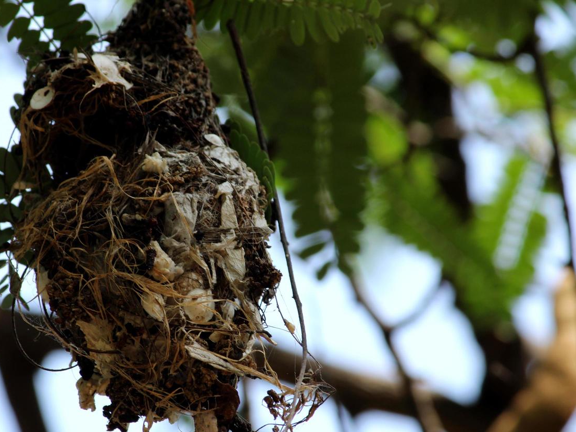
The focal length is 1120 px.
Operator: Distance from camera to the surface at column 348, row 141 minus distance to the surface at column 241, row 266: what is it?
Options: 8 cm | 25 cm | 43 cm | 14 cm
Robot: 14 cm
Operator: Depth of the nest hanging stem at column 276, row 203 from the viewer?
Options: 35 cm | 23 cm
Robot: 35 cm
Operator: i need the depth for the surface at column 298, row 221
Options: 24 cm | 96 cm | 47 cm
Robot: 47 cm
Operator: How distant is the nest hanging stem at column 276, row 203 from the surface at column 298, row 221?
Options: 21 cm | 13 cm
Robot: 13 cm
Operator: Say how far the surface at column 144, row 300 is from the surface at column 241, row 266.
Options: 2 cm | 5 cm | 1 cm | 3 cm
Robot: 3 cm
